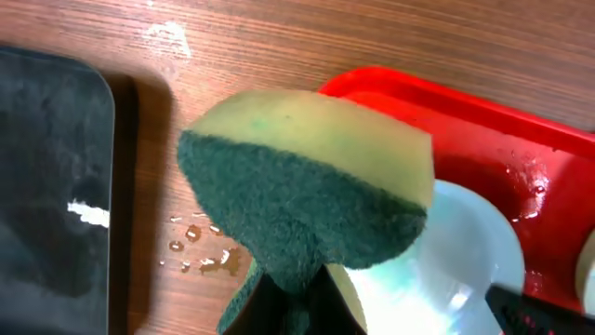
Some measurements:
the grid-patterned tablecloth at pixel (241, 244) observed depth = not found
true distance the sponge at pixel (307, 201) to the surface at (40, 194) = 26 cm
